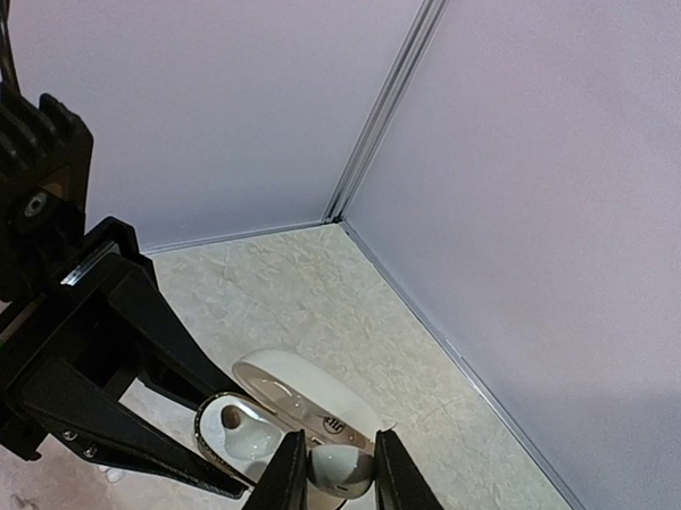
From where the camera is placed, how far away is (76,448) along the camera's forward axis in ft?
0.366

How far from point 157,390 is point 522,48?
0.621m

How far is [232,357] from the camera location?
499mm

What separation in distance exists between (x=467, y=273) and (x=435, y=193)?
15.0 centimetres

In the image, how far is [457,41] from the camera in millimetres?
570

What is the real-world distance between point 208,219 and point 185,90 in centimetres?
25.7

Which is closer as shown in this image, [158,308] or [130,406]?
[158,308]

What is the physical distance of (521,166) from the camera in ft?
1.768

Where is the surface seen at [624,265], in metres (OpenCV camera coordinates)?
(0.394, 0.016, 0.438)

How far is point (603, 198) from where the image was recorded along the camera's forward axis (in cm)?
45.0

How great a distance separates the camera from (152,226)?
0.599m

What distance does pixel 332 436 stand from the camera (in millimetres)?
107

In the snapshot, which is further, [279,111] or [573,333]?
[279,111]

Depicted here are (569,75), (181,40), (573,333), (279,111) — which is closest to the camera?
(181,40)

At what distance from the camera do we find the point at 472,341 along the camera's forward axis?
0.655 m

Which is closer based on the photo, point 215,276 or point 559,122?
point 559,122

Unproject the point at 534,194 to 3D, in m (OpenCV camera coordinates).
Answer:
(0.293, -0.090, 0.529)

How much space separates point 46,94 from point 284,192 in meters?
0.682

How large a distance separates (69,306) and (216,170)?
1.735ft

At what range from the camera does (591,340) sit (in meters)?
0.487

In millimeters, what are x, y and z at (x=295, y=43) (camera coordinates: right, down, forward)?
(-67, -313, 513)

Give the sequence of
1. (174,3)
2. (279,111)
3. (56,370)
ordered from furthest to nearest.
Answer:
(279,111), (174,3), (56,370)

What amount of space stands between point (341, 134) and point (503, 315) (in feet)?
1.439
